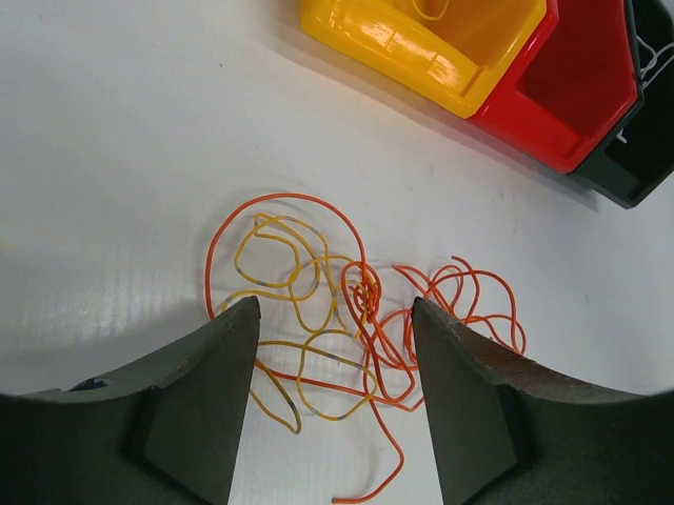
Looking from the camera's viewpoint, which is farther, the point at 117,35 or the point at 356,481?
the point at 356,481

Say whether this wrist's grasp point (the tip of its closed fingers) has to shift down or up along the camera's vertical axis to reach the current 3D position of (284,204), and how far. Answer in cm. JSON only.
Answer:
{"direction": "up", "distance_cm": 4.6}

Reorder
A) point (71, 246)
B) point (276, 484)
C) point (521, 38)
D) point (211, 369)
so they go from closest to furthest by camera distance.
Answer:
point (211, 369) < point (71, 246) < point (276, 484) < point (521, 38)

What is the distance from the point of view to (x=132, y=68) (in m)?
0.167

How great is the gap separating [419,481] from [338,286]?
0.116 metres

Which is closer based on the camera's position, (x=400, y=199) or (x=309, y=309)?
(x=309, y=309)

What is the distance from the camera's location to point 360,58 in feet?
0.677

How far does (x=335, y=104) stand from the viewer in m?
0.226

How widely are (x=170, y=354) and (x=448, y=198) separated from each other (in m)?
0.219

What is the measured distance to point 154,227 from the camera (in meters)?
0.163

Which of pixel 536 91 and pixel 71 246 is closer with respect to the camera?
pixel 71 246

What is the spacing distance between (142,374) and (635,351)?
1.551 ft

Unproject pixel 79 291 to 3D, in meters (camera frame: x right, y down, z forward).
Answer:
(-0.092, 0.010, 0.146)

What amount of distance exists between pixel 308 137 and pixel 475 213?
136 mm

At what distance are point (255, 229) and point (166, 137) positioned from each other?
0.053m

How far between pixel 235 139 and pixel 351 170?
6.6 centimetres

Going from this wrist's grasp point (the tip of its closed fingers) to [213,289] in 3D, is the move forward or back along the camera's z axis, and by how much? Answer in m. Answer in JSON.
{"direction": "forward", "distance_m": 0.023}

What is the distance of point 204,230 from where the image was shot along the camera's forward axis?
0.572 ft

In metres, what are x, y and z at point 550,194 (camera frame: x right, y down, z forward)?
(0.187, -0.061, 0.351)

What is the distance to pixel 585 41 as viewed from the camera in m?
0.310

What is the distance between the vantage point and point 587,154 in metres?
0.303

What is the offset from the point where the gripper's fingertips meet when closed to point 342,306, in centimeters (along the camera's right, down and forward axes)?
(0.5, 0.5, 5.9)

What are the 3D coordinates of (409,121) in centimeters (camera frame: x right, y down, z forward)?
(4.7, -9.1, 25.9)

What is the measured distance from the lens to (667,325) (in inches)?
18.23

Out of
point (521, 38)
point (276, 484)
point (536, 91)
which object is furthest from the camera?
point (536, 91)

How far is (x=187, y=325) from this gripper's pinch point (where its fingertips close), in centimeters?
6.1

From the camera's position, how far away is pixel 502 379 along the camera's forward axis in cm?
7.6
